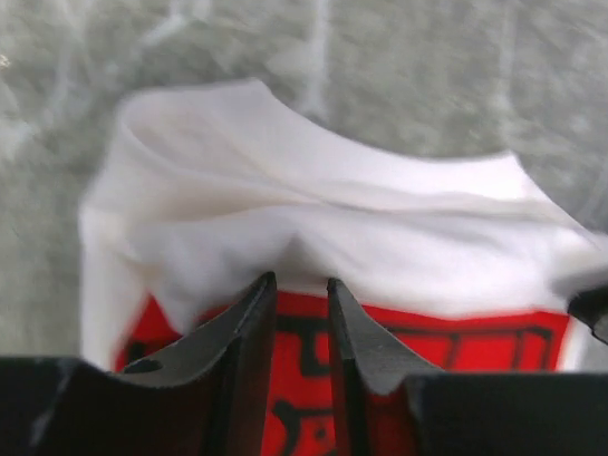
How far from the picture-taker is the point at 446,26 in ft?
0.638

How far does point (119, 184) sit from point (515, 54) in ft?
0.655

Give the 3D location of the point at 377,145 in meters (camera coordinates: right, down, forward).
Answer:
(0.033, -0.036, 0.192)

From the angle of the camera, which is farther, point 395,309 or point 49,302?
point 395,309

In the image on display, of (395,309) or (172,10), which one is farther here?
(395,309)

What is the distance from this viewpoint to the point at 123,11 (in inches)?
5.29

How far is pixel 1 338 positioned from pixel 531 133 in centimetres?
26.2

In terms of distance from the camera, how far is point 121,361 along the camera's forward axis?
152mm

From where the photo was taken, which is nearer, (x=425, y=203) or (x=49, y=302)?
(x=49, y=302)

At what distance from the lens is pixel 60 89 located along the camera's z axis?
13.2 centimetres

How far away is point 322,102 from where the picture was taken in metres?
0.174

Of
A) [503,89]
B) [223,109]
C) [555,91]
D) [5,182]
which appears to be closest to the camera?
[5,182]

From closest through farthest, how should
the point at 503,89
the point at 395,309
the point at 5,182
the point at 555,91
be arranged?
the point at 5,182 → the point at 395,309 → the point at 503,89 → the point at 555,91

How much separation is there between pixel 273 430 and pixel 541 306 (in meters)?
0.168

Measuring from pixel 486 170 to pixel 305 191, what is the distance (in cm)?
11.0

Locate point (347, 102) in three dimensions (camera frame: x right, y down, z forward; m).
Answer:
(0.018, -0.052, 0.180)

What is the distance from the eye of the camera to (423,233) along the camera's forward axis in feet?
0.655

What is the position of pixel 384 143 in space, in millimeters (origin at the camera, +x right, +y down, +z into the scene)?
(36, -38, 194)

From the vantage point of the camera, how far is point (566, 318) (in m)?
0.252

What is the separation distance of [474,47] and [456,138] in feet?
0.142

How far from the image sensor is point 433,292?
0.664 feet

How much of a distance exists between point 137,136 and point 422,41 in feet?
0.416

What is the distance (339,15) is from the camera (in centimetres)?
16.9
